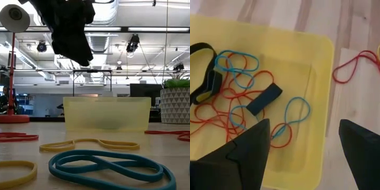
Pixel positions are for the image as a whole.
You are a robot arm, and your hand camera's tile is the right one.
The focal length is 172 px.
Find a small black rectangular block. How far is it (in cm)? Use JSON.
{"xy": [264, 98], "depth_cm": 24.2}
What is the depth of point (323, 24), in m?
0.308
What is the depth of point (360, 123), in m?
0.258
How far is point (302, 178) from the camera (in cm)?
23.1
